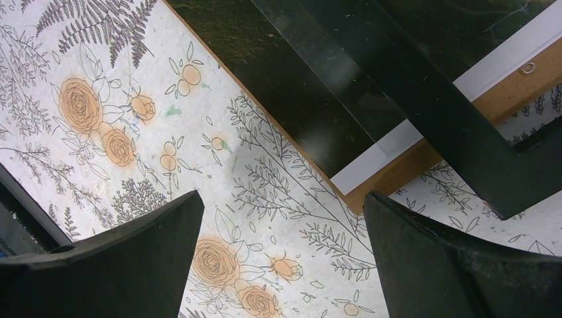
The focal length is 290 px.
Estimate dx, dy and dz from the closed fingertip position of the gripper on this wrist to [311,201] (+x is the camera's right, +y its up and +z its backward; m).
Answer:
(0.017, -0.004, -0.017)

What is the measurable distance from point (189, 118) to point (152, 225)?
0.10 metres

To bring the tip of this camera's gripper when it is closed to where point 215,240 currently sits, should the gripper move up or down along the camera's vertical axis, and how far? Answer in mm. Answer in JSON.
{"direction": "down", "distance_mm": 36}

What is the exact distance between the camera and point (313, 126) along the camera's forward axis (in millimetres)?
149

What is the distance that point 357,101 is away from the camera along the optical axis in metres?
0.14

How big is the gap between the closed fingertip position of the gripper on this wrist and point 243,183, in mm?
37

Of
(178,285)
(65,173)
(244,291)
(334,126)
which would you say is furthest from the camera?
(65,173)

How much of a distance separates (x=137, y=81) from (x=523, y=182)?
20.7cm

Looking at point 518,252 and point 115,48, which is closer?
point 518,252

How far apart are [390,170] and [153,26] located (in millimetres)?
157

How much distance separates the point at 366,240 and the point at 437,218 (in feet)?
0.13

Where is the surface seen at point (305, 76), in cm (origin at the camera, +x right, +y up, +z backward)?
(1.1, 4.3, -14.3)

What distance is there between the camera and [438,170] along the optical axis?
140 millimetres

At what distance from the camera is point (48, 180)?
0.24 metres

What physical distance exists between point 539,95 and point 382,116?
0.06m

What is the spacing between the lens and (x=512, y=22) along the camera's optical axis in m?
0.11

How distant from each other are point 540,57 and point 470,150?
45 millimetres

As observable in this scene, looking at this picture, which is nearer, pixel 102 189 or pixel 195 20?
pixel 195 20

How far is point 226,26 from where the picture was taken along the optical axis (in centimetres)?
14.8

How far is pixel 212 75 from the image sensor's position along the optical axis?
164 millimetres

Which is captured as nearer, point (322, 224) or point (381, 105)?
point (381, 105)

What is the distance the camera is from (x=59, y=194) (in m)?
0.24

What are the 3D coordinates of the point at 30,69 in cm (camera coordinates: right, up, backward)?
(-18.6, 6.8, -20.8)

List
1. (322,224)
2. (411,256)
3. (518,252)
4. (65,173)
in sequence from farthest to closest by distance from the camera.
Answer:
(65,173)
(322,224)
(411,256)
(518,252)

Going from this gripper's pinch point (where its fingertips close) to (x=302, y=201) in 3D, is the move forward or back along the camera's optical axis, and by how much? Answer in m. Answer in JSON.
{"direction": "forward", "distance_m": 0.019}

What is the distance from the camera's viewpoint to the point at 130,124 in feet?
0.63

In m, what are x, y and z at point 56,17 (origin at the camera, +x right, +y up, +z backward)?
(-0.150, 0.096, -0.188)
